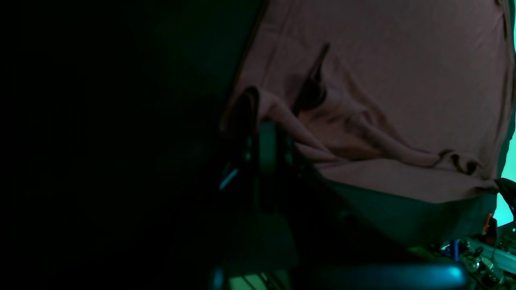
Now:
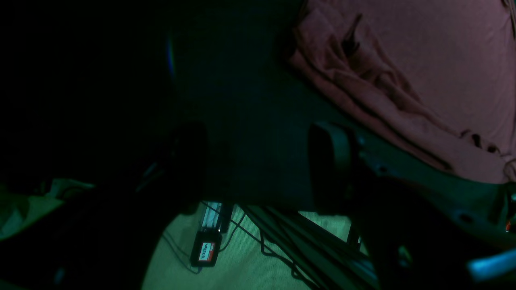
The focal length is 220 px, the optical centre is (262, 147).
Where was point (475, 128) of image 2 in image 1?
[454, 146]
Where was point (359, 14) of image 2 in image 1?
[327, 44]
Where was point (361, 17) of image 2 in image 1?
[329, 47]
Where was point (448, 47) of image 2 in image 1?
[433, 64]
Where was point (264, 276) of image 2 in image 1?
hidden
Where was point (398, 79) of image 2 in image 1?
[373, 112]
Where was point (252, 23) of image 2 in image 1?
[174, 81]
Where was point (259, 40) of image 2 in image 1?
[186, 101]
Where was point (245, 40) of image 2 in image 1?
[165, 106]
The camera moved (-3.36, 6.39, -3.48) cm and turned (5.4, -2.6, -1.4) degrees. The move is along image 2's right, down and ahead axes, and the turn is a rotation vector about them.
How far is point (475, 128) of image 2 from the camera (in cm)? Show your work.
Match in image 1: (454, 146)
Lens distortion: small
With the camera's turn undone = (454, 146) rotated by (-5.4, 2.6, 1.4) degrees = (473, 172)
Parallax in y = 172 - 128 = 44 px
Pixels from centre = 172 - 147 = 25 px
Depth = (focal length * move down - pixels from centre * move ahead) / parallax = (220 * 6.39 - 25 * (-3.48)) / 44 = (1405.8 - (-87)) / 44 = 1492.8 / 44 = 33.9 cm
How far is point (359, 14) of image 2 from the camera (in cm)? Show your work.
Match in image 1: (327, 44)
Lens distortion: small
With the camera's turn undone = (327, 44) rotated by (-5.4, 2.6, 1.4) degrees = (337, 69)
Parallax in y = 69 - 14 = 55 px
Pixels from centre = 69 - 147 = -78 px
Depth = (focal length * move down - pixels from centre * move ahead) / parallax = (220 * 6.39 - (-78) * (-3.48)) / 55 = (1405.8 - 271.44) / 55 = 1134.36 / 55 = 20.6 cm
